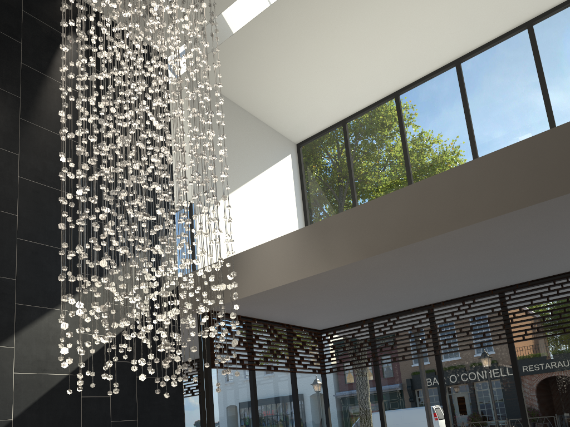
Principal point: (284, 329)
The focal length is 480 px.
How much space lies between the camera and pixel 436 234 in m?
3.78

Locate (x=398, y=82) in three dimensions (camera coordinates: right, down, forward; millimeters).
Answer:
(1569, -3395, 6614)

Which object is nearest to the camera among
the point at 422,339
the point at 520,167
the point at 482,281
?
the point at 520,167

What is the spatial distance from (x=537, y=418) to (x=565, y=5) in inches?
187

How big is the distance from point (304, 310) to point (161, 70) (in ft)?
10.9

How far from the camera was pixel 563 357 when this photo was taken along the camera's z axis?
17.0 ft

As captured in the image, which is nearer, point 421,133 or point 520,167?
point 520,167

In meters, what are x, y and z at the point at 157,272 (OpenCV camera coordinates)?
(-0.82, -0.36, 3.08)

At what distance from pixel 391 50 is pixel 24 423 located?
5869 millimetres

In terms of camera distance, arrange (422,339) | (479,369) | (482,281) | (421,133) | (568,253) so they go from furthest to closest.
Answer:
(421,133)
(422,339)
(479,369)
(482,281)
(568,253)

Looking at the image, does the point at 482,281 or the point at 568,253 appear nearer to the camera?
the point at 568,253

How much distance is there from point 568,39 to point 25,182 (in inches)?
236

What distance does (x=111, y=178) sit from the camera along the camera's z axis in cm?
334

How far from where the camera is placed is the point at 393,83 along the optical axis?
6613mm

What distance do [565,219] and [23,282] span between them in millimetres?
4322

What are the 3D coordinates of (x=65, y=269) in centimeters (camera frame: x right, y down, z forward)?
(-146, -39, 319)

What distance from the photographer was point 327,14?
540cm

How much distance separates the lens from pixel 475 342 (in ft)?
18.7

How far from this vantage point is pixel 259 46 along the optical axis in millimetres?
5776

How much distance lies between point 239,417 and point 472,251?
307 centimetres

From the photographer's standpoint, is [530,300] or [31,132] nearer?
[31,132]

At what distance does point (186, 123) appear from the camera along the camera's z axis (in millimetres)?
5842

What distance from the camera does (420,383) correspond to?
242 inches
